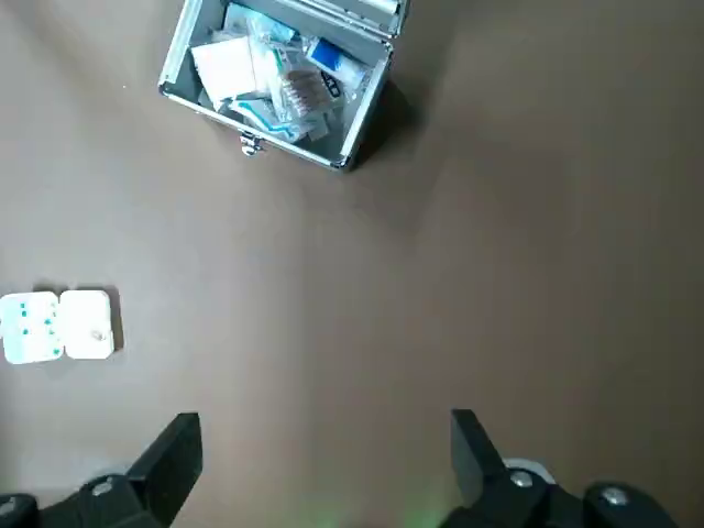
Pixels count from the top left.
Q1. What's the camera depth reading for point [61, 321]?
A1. Around 26.4 inches.

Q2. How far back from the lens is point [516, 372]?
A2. 26.2 inches.

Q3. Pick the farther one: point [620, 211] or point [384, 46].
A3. Point [620, 211], by depth.

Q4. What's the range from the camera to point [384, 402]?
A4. Roughly 26.9 inches.

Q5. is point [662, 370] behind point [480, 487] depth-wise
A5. Yes.

